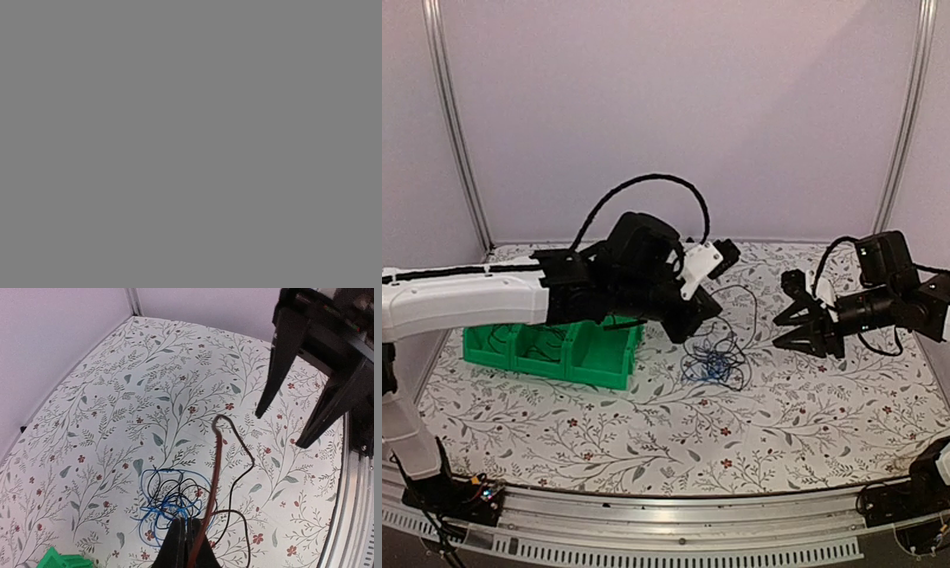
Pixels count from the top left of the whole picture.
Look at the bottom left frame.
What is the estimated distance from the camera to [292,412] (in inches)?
14.52

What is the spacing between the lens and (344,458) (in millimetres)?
304

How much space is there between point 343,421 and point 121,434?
0.48 metres

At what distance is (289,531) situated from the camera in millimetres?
257

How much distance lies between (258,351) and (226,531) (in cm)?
42.8

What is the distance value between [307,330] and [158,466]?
0.30m

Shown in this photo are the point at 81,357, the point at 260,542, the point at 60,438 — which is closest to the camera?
the point at 260,542

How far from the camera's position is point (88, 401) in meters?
0.43

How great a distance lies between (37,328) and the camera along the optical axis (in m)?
0.37

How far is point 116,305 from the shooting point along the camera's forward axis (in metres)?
0.58

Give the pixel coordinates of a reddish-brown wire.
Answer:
(219, 457)

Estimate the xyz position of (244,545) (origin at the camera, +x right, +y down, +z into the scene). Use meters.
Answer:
(0.091, 0.183, 0.257)

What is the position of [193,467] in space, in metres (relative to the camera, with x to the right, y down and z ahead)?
(0.015, 0.070, 0.332)

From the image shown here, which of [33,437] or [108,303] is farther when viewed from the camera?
[108,303]

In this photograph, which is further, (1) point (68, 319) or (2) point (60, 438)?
(1) point (68, 319)

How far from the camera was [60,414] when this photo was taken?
42.1cm

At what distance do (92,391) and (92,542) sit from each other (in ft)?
1.11

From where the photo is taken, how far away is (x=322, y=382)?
0.40 m
